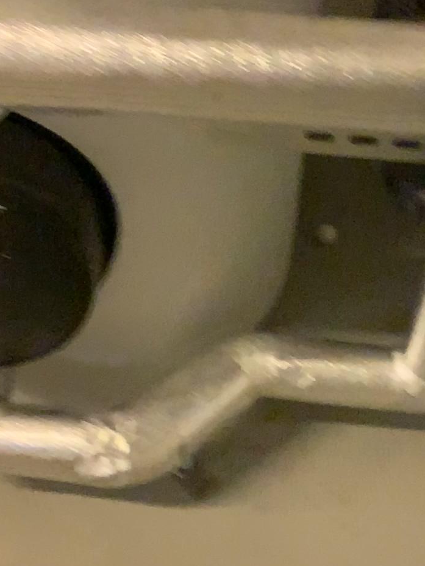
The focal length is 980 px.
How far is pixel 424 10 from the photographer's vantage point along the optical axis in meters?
1.60

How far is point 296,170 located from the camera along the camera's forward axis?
1795mm

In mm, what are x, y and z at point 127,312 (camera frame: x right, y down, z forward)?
(-134, 46, 1534)

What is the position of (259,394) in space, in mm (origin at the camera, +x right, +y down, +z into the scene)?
(74, 174, 1523)

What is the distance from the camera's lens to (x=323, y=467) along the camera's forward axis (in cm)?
157

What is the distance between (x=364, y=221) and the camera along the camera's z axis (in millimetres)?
2001

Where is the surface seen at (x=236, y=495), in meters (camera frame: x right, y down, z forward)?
(0.04, 0.33, 1.53)

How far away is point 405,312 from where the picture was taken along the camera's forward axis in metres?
1.79

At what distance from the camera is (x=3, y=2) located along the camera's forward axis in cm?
97

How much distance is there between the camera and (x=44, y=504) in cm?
150

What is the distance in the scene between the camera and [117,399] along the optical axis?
1.57 meters

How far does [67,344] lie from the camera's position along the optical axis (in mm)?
1526

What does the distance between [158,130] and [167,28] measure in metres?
0.42
